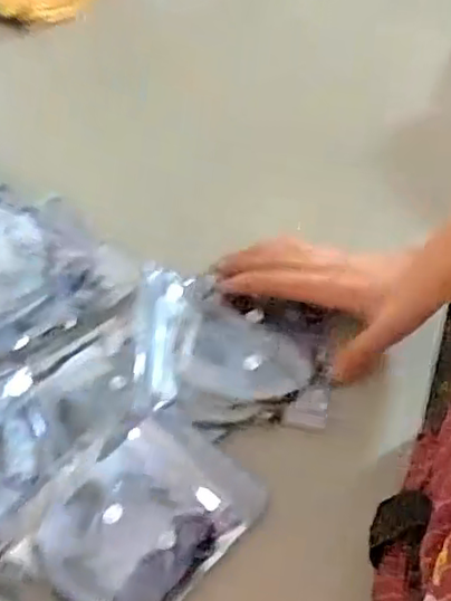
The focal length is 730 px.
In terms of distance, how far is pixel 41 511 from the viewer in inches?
18.80

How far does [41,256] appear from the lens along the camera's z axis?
22.98 inches

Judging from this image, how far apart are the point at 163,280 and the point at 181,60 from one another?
0.371 m

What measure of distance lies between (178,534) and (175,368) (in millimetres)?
120

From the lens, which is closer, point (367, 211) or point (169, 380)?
point (169, 380)

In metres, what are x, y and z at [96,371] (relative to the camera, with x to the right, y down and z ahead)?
(-0.097, 0.055, 0.547)

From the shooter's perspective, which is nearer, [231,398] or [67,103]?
[231,398]

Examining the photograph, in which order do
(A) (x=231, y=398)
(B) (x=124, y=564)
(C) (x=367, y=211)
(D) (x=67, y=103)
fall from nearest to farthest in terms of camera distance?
(B) (x=124, y=564)
(A) (x=231, y=398)
(D) (x=67, y=103)
(C) (x=367, y=211)

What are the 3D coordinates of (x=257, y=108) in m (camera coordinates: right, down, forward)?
(0.038, -0.228, 0.896)

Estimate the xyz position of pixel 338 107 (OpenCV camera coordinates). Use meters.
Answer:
(0.138, -0.231, 0.904)

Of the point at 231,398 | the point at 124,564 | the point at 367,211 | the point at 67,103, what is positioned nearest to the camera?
the point at 124,564

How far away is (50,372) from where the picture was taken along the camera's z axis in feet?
1.793

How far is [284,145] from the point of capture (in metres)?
0.923

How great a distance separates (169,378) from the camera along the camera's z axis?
0.529 metres

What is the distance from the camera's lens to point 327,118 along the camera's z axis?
0.910 metres

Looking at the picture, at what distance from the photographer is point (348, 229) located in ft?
3.187

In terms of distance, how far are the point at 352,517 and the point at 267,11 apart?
22.57 inches

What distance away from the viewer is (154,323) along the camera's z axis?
55.4 centimetres

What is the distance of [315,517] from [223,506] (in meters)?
0.066

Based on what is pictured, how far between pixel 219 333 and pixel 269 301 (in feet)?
0.151

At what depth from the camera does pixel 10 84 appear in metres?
0.789

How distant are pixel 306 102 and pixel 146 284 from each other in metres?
0.430

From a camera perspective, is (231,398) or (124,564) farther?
(231,398)
